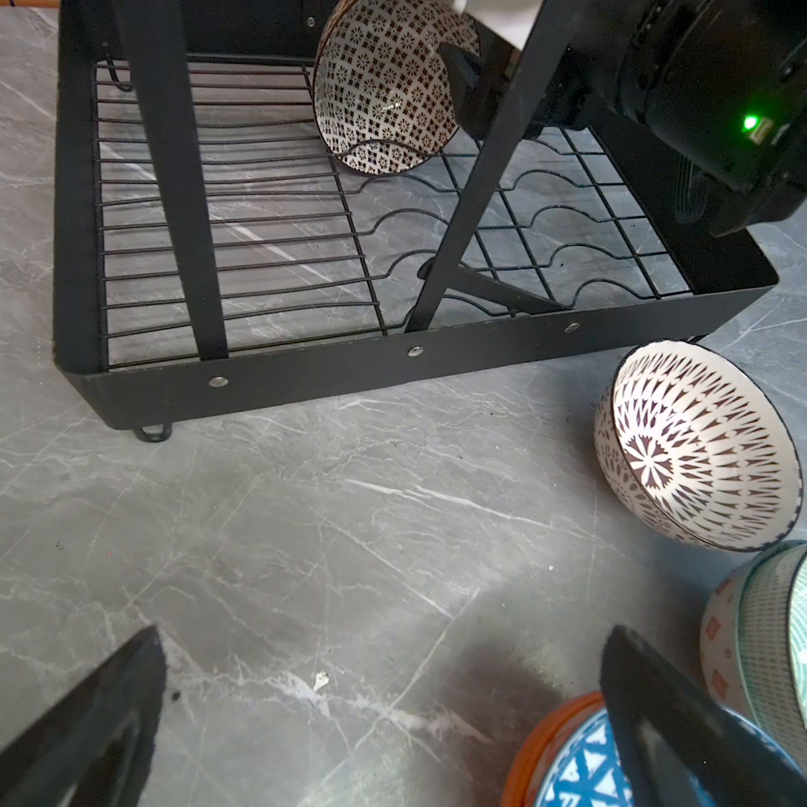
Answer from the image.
To reach the orange bowl near (539, 740), how far do I go left or right, up or down, forward or back?
(A) left 0.06 m / up 0.10 m / forward 0.04 m
(B) right 0.06 m / up 0.10 m / forward 0.04 m
(C) left 0.06 m / down 0.10 m / forward 0.04 m
(D) right 0.06 m / down 0.10 m / forward 0.04 m
D
How far does the arm still need to advance before the fingertips are even with the dotted bowl near (717, 649)?
(A) 0.11 m
(B) 0.23 m
(C) 0.16 m
(D) 0.08 m
D
left or right to line up w/ the dotted bowl near (717, 649)?
(A) right
(B) left
A
